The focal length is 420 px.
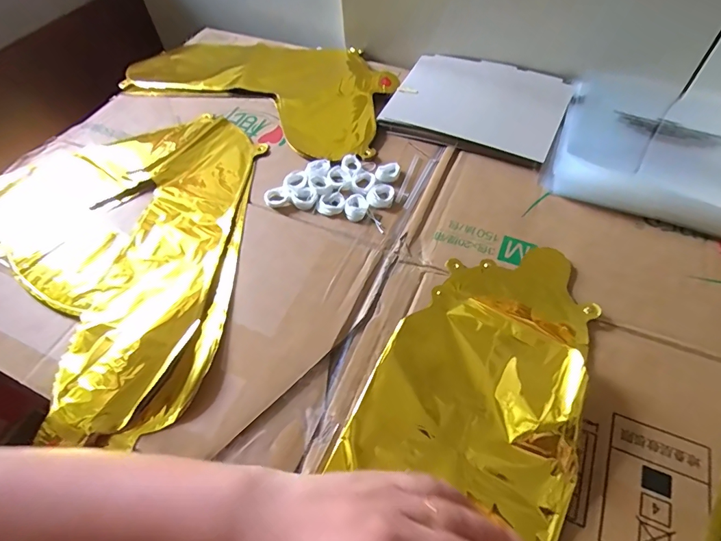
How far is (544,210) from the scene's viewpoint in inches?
17.43

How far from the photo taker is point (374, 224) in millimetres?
440

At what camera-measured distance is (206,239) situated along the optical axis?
0.430 meters

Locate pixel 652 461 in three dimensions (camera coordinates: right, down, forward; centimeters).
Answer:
(20.8, 13.7, 29.9)

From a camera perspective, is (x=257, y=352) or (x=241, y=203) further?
(x=241, y=203)

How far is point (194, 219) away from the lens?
45.2 centimetres

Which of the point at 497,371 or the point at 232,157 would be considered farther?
the point at 232,157

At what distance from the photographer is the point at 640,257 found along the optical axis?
0.401m

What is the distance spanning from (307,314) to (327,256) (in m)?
0.069

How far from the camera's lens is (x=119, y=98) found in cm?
62.0

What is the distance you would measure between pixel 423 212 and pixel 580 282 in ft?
0.542

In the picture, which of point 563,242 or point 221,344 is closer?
point 221,344

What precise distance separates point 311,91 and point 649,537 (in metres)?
0.585

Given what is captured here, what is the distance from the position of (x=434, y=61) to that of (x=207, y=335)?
0.490m

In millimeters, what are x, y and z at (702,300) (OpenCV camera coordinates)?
(303, 26, 370)

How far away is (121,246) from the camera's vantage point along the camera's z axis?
43.5cm

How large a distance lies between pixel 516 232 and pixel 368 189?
0.533ft

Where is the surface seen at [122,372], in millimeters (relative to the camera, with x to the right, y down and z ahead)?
(-198, 85, 348)

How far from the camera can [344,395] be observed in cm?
33.8

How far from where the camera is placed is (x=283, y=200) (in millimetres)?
458

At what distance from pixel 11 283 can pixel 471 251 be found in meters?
0.463

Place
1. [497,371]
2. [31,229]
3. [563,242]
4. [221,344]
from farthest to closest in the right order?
[31,229] → [563,242] → [221,344] → [497,371]

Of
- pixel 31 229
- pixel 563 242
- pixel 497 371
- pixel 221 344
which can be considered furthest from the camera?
pixel 31 229
